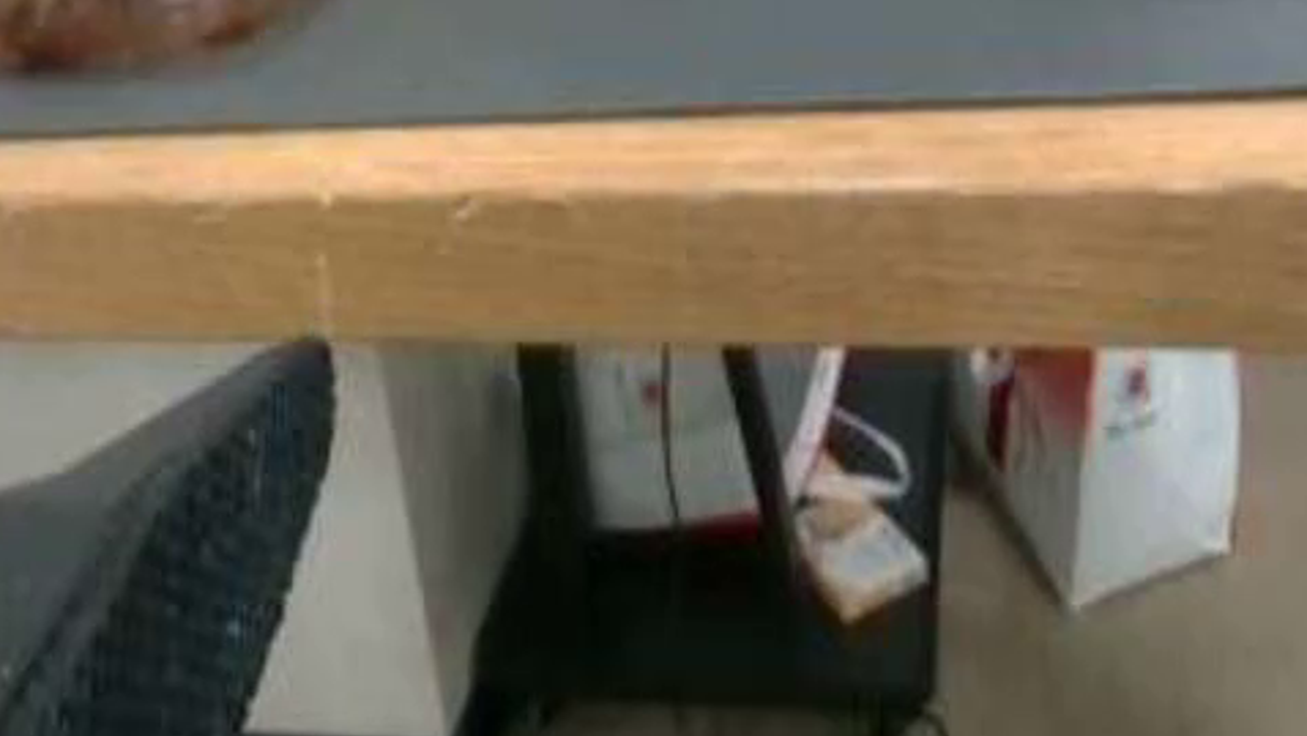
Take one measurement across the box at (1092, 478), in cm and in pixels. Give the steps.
Actual size ~ 26.1 cm
Edge pixels: (989, 481), (1235, 475)
Size in pixels = sqrt((1235 - 989)**2 + (481 - 475)**2) = 246 px
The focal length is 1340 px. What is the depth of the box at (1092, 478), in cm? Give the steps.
Depth = focal length * actual size / size in pixels = 1340 * 26.1 / 246 = 142.2 cm
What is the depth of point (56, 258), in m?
0.24
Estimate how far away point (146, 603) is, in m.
0.09
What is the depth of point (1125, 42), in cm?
23.9
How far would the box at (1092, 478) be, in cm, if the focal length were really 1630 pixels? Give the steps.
Depth = focal length * actual size / size in pixels = 1630 * 26.1 / 246 = 172.9 cm
